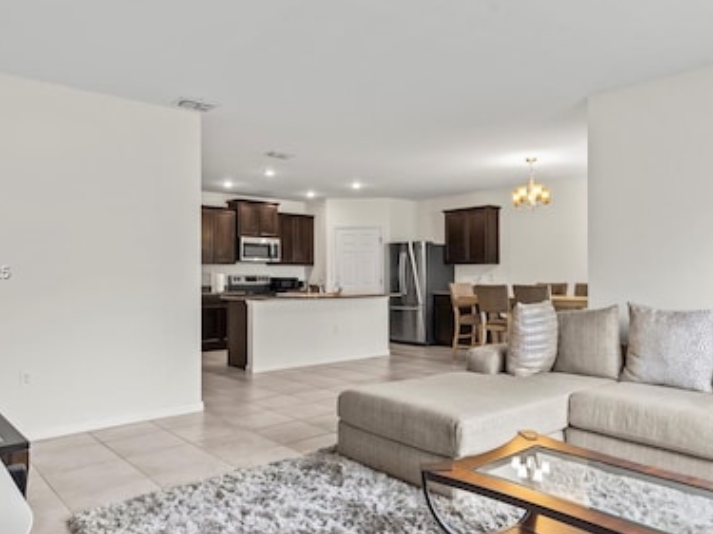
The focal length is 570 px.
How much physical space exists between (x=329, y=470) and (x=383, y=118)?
9.72ft

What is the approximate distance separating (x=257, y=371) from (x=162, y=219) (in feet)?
8.34

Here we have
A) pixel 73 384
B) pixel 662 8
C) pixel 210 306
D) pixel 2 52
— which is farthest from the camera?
pixel 210 306

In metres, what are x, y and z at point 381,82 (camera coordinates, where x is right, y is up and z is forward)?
(0.17, 1.28, 3.95)

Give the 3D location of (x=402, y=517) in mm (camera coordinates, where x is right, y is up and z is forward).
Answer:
(208, -1138, 2551)

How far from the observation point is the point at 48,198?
13.0ft

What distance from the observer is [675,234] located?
12.4ft

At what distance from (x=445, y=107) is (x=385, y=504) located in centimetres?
308

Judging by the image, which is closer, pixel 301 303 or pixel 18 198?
pixel 18 198

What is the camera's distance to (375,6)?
9.25 feet

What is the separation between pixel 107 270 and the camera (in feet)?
13.9

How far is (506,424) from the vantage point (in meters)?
2.92

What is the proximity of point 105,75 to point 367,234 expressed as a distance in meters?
6.38

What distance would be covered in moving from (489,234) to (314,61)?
19.0 feet

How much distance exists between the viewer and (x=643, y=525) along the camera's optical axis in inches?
63.4

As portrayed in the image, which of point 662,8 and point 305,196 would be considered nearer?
point 662,8

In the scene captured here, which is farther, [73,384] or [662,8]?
[73,384]

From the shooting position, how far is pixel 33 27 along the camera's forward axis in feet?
10.1

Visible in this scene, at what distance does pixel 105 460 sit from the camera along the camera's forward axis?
3.44 m

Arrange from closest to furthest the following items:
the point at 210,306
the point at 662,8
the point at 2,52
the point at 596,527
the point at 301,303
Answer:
the point at 596,527
the point at 662,8
the point at 2,52
the point at 301,303
the point at 210,306

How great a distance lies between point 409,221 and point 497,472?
8.28 m

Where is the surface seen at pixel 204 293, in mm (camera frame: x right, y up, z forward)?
(-2262, -400, 8535)

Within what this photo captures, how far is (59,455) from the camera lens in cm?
357
